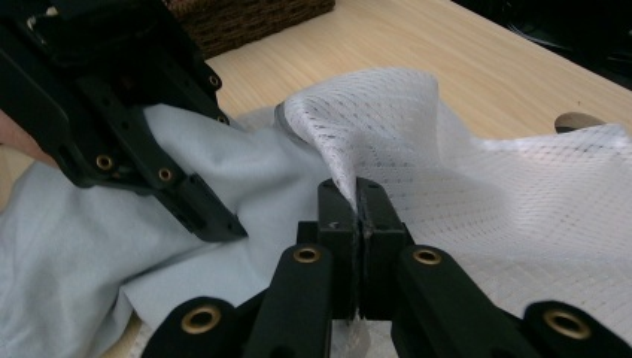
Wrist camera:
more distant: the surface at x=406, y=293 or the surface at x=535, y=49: the surface at x=535, y=49
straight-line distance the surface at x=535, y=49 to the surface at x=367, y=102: 295 mm
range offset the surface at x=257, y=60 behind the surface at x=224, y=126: 197 mm
